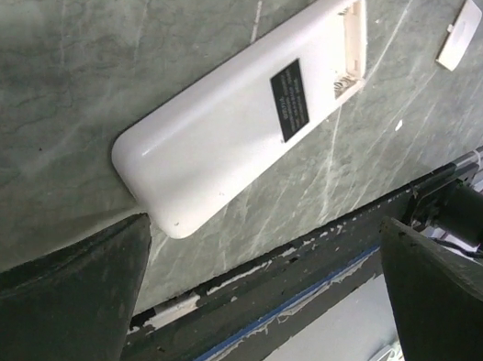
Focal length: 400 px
Sideways, where's the dark label @ (287, 81) compared to the fingertips, in cm? Right 1 centimetre
Could you estimate how far the dark label @ (287, 81) is from the camera, in cm? 16 centimetres
